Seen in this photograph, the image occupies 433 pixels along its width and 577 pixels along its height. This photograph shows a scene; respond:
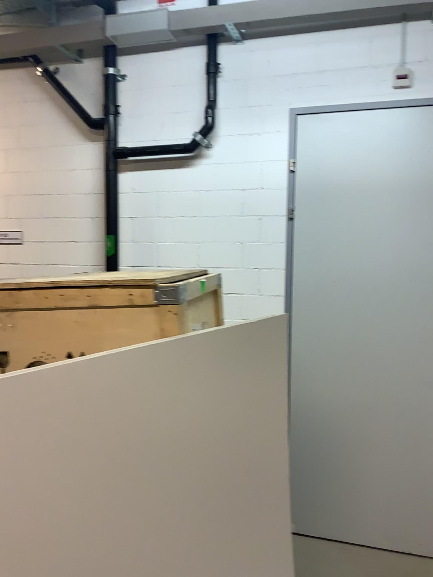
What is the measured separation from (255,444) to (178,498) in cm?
34

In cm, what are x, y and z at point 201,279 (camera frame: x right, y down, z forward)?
(-4, -1, 139)

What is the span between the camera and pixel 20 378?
804 millimetres

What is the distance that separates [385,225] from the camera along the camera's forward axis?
246 cm

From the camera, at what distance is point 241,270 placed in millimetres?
2713

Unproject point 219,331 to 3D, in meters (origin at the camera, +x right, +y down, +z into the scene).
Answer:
(0.01, 0.13, 1.23)

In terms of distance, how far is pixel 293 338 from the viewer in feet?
8.61

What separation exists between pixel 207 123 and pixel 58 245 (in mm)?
1198

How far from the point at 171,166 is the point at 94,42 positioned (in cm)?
83

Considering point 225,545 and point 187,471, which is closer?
point 187,471

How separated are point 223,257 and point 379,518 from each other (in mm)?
1637

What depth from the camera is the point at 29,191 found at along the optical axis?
309 cm

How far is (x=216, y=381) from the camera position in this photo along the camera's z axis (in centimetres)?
124

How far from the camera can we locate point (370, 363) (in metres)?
2.52

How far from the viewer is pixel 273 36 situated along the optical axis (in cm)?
258

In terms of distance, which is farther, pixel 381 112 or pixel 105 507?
pixel 381 112

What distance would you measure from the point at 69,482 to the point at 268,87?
7.58 feet

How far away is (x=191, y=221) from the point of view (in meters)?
2.78

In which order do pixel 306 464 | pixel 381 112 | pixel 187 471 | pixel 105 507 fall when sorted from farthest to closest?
pixel 306 464, pixel 381 112, pixel 187 471, pixel 105 507

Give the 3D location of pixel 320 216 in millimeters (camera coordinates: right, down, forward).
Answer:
(558, -351, 2555)

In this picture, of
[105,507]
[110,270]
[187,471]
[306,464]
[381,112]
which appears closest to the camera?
[105,507]

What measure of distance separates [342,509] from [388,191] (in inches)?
67.5

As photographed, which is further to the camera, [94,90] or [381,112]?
[94,90]
